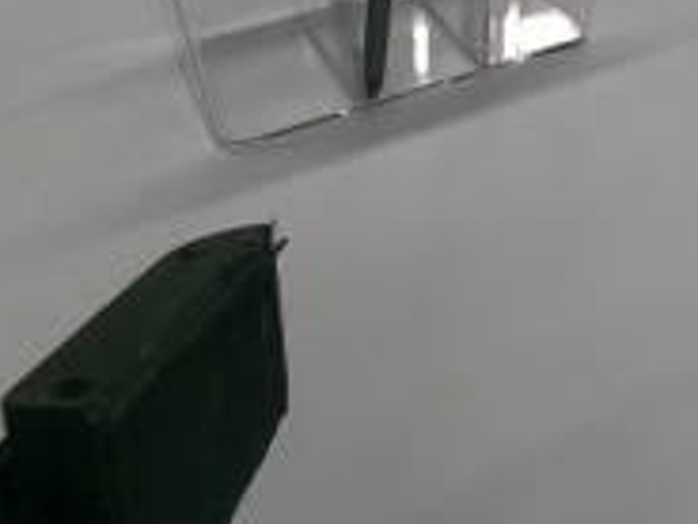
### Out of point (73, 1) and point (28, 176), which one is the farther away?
point (73, 1)

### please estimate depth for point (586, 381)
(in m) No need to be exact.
0.18

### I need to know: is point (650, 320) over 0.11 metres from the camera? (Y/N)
Y

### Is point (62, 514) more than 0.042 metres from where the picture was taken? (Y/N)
Y

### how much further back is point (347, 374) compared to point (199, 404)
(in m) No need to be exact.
0.11

